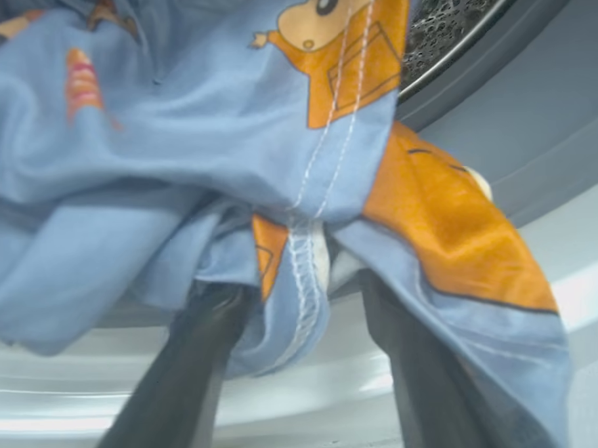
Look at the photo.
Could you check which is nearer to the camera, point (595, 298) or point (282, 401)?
Point (595, 298)
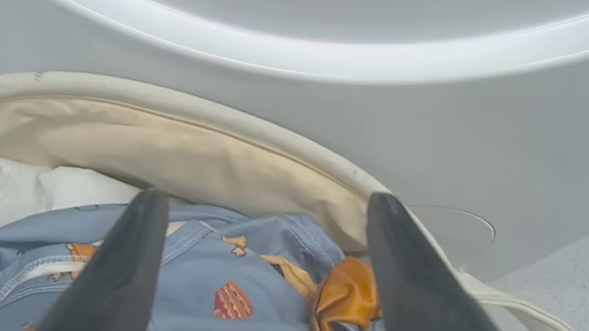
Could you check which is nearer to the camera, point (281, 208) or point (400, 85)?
Point (400, 85)
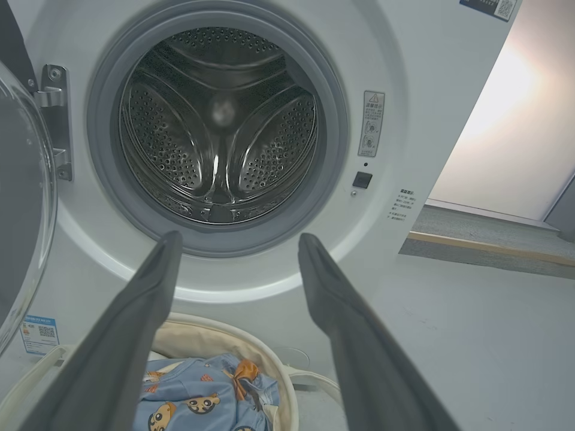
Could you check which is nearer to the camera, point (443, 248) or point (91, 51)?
Point (91, 51)
